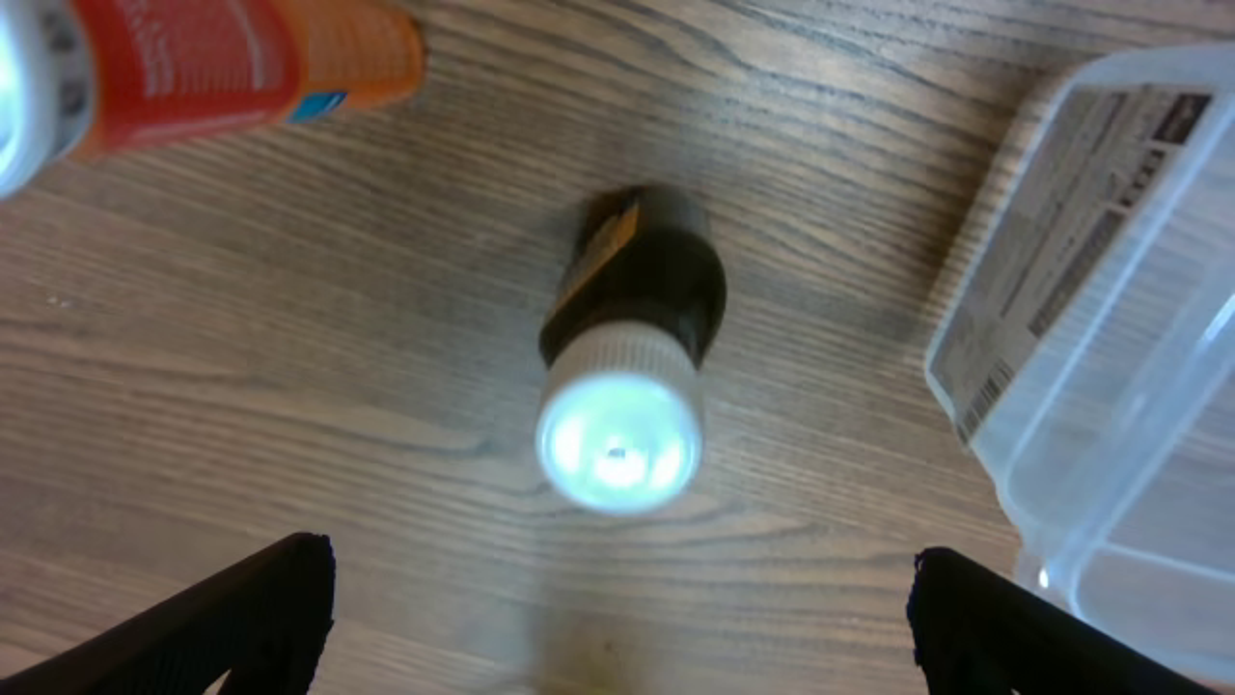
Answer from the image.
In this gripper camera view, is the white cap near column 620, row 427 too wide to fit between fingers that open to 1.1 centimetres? Yes
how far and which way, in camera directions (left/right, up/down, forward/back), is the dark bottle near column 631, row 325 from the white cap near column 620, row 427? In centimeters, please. 0.2 centimetres to the right, then 1.7 centimetres up, then 0.8 centimetres forward
